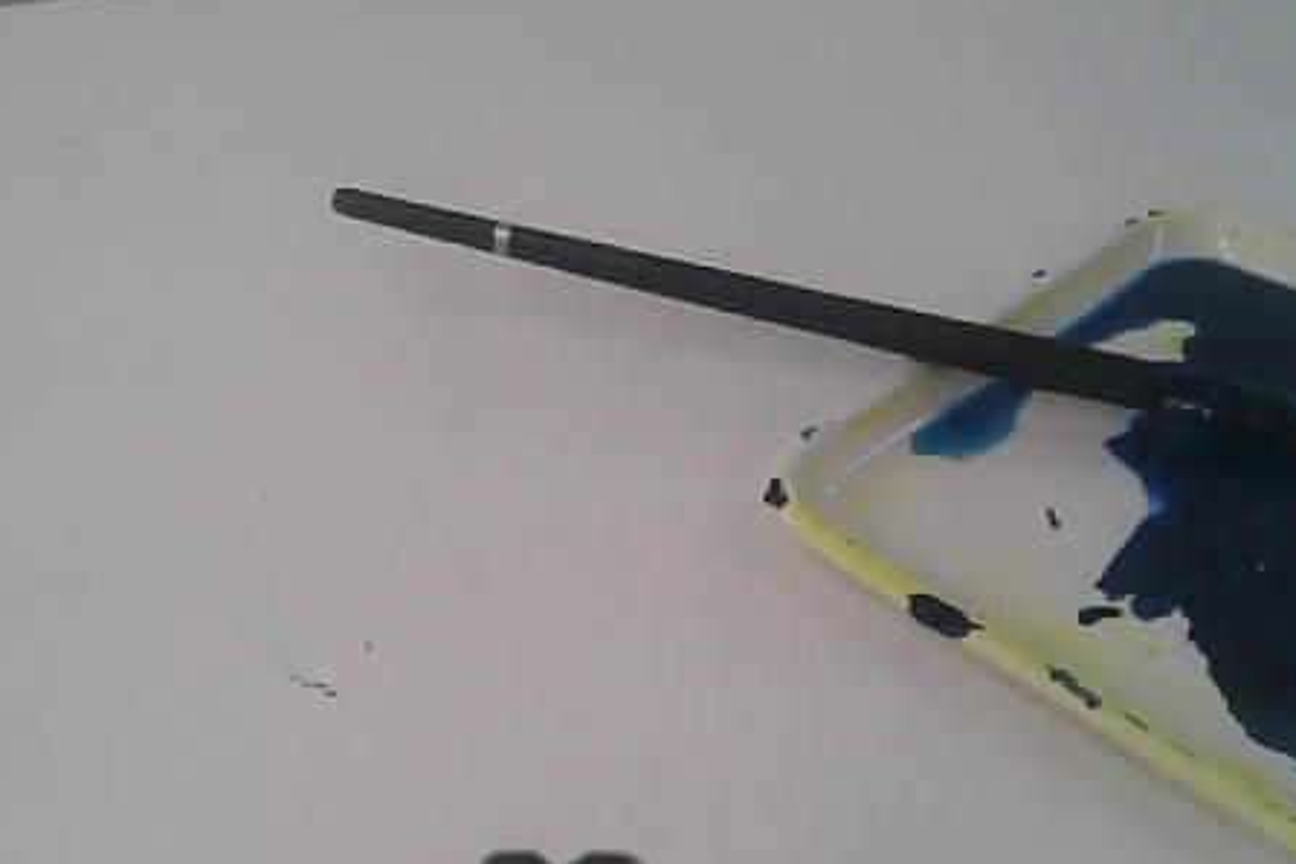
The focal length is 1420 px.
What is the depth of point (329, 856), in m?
0.287
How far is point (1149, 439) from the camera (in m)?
0.356
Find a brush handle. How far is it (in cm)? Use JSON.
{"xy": [998, 352], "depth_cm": 37.2}
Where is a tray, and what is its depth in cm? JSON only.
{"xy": [993, 540], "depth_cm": 33.6}
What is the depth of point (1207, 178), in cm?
45.1
